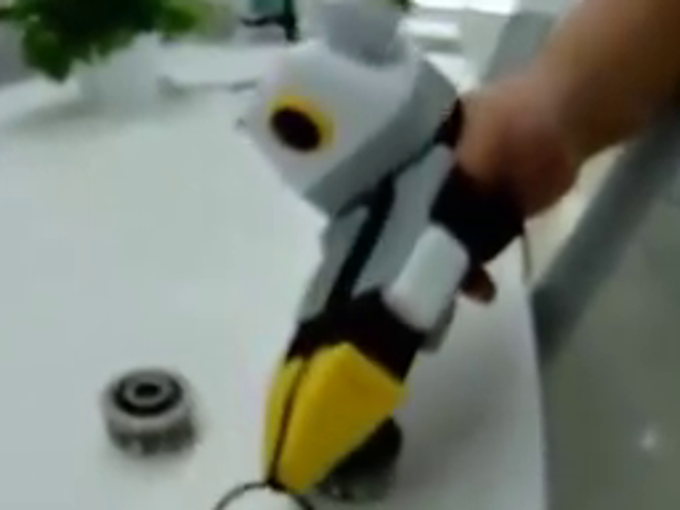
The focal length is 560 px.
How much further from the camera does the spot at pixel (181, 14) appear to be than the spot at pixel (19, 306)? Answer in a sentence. The spot at pixel (181, 14) sits deeper in the scene than the spot at pixel (19, 306), by 50.6 cm.
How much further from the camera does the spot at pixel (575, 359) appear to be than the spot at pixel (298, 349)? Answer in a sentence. The spot at pixel (575, 359) sits deeper in the scene than the spot at pixel (298, 349), by 11.9 cm.
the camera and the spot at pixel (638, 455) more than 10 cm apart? yep
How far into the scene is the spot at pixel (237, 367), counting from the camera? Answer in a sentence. The distance between the lens and the spot at pixel (237, 367) is 28.1 cm.
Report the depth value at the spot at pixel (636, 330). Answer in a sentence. The distance between the lens and the spot at pixel (636, 330) is 29.5 cm.
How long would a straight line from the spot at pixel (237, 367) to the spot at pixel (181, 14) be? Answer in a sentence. The 3D distance between the spot at pixel (237, 367) and the spot at pixel (181, 14) comes to 72.2 cm.
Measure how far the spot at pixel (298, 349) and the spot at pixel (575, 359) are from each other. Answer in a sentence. distance from the spot at pixel (298, 349) to the spot at pixel (575, 359) is roughly 20.7 cm
